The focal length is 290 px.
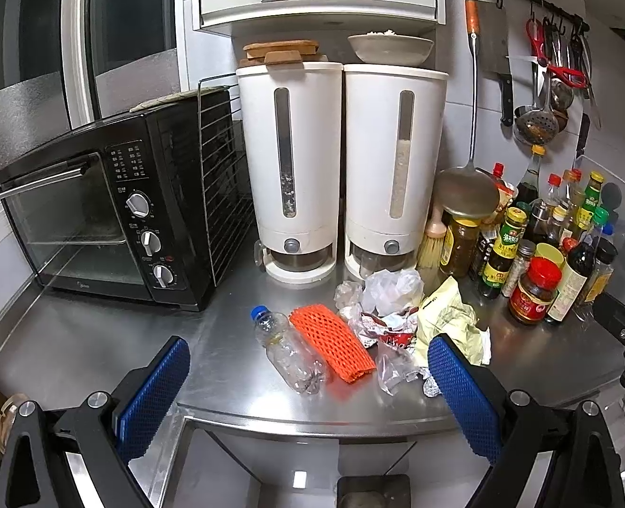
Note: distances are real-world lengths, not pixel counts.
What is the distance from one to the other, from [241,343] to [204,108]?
14.70 inches

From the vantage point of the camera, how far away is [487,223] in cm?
50.2

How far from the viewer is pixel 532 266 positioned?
15.84 inches

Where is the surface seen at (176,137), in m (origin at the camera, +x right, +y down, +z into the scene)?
(-0.198, -0.171, 0.369)

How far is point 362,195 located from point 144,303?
0.47 metres

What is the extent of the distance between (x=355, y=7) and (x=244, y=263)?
55.3cm

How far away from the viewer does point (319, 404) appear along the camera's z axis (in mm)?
358

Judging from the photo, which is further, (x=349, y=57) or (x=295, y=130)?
(x=349, y=57)

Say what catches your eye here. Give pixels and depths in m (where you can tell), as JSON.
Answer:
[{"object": "red-and-white wrapper", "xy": [387, 330], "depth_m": 0.404}, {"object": "orange foam net", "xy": [331, 346]}, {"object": "white plastic bag", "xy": [390, 287], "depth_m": 0.456}, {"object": "steel desk", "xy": [97, 344], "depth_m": 0.423}, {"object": "clear plastic bottle", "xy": [287, 350]}, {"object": "black toaster oven", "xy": [110, 215], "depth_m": 0.394}]

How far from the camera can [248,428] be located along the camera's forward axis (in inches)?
12.86

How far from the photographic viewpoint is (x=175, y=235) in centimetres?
40.1

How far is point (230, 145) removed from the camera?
0.51 m

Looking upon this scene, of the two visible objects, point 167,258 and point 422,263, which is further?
point 422,263

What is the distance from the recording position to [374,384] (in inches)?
14.92

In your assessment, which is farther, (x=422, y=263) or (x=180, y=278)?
(x=422, y=263)

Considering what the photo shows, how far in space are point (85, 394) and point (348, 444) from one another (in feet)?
1.40

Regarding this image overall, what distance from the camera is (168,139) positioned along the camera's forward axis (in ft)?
1.16

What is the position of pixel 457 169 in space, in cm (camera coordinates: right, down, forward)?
(24.5, -14.2, 43.7)
